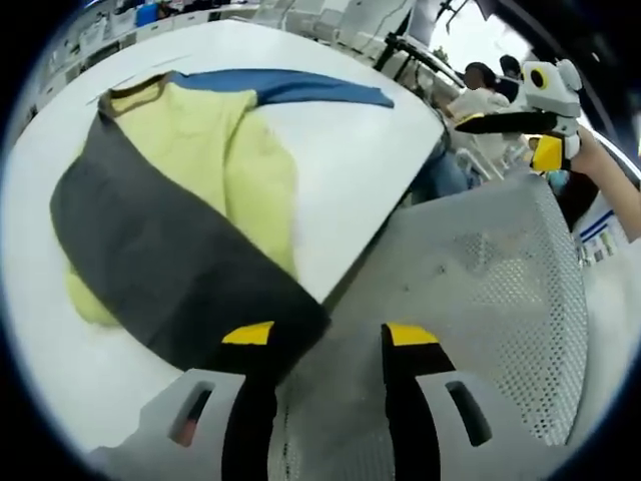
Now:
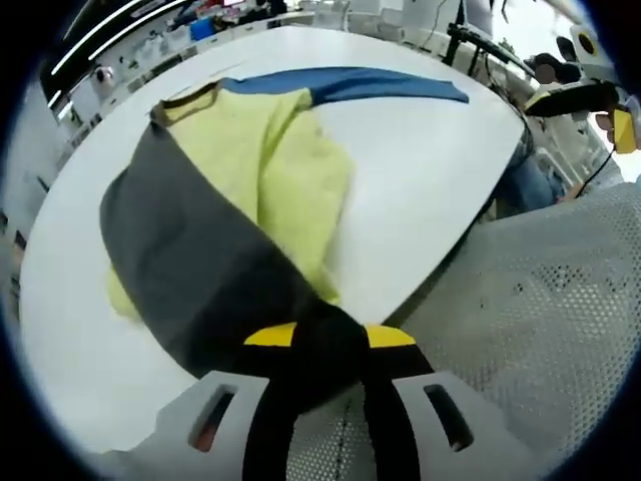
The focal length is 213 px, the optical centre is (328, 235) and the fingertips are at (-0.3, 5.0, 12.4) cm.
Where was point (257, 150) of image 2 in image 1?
[216, 148]
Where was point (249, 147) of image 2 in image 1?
[204, 145]
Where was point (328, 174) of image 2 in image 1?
[278, 171]
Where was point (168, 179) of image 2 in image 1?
[124, 174]
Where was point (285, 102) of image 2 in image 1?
[236, 102]
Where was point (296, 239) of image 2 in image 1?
[256, 232]
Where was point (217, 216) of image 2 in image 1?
[183, 211]
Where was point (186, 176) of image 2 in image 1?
[142, 171]
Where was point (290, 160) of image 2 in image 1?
[243, 159]
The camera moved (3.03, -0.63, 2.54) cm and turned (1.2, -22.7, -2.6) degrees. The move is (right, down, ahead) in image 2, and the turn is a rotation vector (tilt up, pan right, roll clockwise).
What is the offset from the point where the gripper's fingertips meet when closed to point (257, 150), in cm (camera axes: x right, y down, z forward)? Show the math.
Same point in image 1: (216, 148)
Lens distortion: too large to triangulate
Depth by eye ≈ 15.6 cm
Right of the camera ≈ -5.7 cm
Down from the camera ≈ -6.8 cm
From the fingertips = (right, down, depth) - fingertips = (-5.7, -6.8, 15.6) - (-0.3, 5.0, 12.4) = (-5.4, -11.8, 3.2) cm
Between the fingers? no
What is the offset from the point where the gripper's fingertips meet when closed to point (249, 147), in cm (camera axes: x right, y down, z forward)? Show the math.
Same point in image 1: (204, 145)
Lens distortion: too large to triangulate
Depth by eye ≈ 16.6 cm
Right of the camera ≈ -6.9 cm
Down from the camera ≈ -7.7 cm
From the fingertips = (right, down, depth) - fingertips = (-6.9, -7.7, 16.6) - (-0.3, 5.0, 12.4) = (-6.6, -12.7, 4.2) cm
Between the fingers? no
